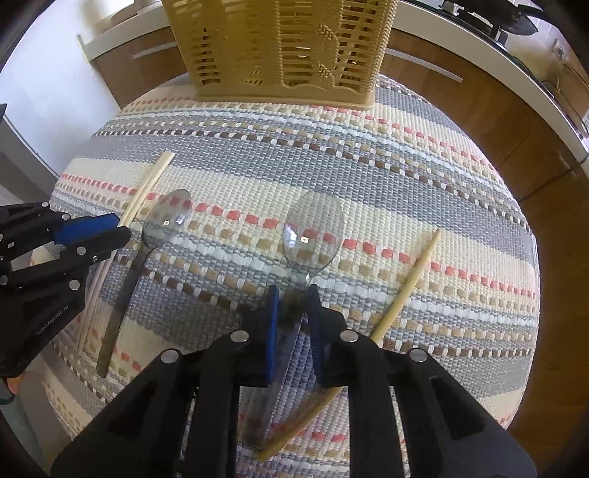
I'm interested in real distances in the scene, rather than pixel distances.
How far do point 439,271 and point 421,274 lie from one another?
0.052 ft

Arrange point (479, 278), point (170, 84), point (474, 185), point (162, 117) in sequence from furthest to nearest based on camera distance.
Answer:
point (170, 84), point (162, 117), point (474, 185), point (479, 278)

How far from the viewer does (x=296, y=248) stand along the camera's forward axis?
0.139 meters

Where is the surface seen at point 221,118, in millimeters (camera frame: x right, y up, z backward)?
(-67, 112, -181)

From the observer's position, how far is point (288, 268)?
0.136 m

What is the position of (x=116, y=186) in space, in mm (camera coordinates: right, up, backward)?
(-167, 50, -161)

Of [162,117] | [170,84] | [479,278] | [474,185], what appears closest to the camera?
[479,278]

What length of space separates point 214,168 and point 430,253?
171 millimetres

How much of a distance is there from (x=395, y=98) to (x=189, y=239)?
0.240 meters

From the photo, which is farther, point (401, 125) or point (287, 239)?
point (401, 125)

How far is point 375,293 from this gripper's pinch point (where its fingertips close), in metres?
0.049

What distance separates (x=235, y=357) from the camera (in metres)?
0.069

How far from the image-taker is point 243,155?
0.540 ft

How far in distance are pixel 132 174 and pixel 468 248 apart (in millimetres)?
294

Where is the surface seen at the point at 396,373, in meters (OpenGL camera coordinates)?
(0.036, -0.047, -0.064)

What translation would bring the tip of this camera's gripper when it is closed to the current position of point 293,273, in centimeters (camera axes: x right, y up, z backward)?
(-0.1, 1.6, -0.5)

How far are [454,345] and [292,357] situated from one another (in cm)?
11.2

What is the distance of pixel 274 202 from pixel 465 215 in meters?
0.154

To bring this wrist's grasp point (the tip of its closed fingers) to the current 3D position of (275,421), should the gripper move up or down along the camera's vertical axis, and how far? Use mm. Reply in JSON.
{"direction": "down", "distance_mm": 73}

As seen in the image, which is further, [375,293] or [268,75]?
[268,75]

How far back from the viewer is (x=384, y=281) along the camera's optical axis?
13.2 centimetres

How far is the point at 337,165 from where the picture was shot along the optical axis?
0.160 metres

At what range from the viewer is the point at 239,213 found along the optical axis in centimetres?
14.7

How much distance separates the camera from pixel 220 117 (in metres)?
0.182

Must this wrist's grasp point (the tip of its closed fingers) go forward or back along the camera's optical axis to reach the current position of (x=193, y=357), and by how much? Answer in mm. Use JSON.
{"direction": "back", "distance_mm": 59}

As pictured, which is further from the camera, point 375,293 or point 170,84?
point 170,84

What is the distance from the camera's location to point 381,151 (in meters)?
0.164
